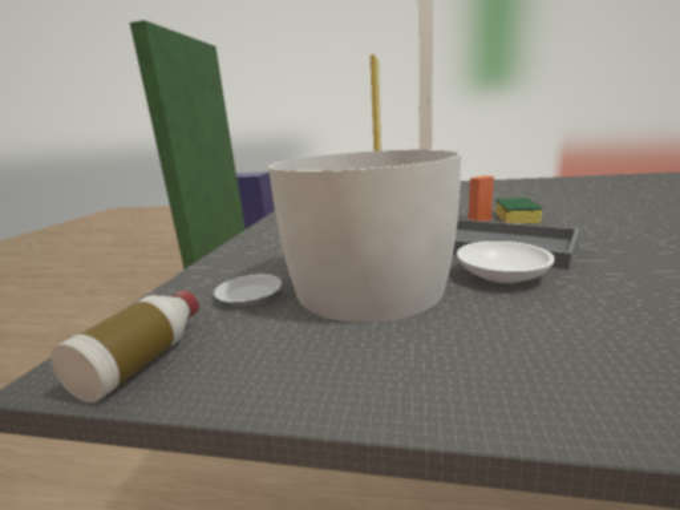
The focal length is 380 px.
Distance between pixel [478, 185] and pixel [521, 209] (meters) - 0.089 m
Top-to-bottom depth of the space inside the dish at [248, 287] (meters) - 0.010 m
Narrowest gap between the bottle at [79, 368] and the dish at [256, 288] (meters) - 0.039 m
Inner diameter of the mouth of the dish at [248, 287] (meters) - 0.078 m
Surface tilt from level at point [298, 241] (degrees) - 86°
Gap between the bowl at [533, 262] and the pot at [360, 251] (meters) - 0.017 m
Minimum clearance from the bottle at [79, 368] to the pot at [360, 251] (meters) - 0.105 m
